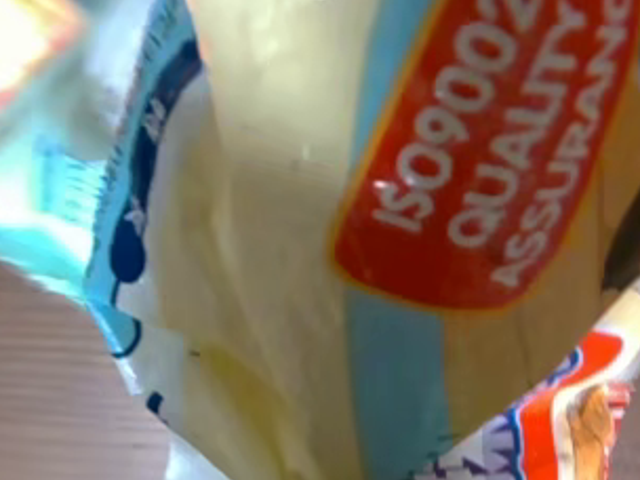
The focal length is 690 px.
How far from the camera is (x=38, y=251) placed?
0.15m

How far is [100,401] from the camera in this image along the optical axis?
0.19 metres

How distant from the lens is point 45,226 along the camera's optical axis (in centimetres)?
14.2

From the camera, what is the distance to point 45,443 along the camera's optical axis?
0.19m

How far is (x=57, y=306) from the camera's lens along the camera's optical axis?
7.18 inches

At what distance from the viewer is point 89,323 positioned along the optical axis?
0.599 ft

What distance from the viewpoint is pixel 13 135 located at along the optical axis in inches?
5.49

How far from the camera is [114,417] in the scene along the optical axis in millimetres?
188

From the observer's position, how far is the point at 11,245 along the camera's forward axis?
15.0 centimetres

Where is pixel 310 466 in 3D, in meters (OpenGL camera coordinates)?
(-0.001, -0.018, -0.055)
